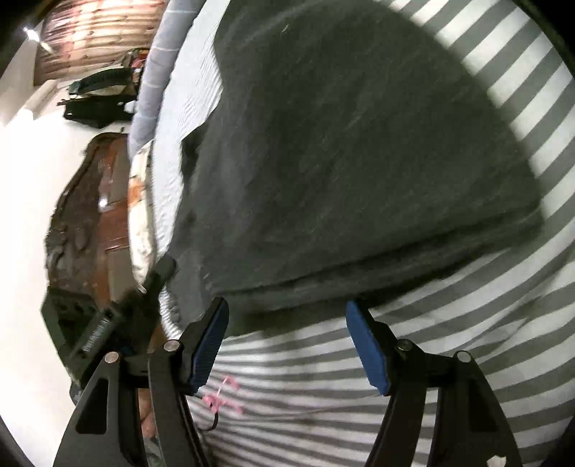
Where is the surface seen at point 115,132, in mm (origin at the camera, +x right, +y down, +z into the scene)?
(-1574, -1021, 1382)

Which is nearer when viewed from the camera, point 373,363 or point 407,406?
point 407,406

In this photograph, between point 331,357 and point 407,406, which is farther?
point 331,357

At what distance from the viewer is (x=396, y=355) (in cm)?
6.6

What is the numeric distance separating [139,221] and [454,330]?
0.90 m

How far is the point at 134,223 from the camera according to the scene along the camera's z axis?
2.303 feet

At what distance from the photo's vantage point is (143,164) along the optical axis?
82.5 centimetres

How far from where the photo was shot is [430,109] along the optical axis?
0.212ft

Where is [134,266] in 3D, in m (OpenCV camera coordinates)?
(-0.646, 0.097, 0.779)

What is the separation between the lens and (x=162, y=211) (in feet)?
1.81

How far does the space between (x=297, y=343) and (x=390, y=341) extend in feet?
0.35

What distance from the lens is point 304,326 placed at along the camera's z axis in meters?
0.16

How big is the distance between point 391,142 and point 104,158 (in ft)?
6.44

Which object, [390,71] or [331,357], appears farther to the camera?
[331,357]

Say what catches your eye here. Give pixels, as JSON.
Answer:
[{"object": "sheet", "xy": [353, 428]}, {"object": "pants", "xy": [341, 144]}, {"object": "carved wooden headboard", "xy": [90, 216]}, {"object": "small pink tag", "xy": [216, 400]}]

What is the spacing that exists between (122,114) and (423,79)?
2.54 metres

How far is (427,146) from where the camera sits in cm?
7.2

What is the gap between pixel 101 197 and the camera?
108.5 cm
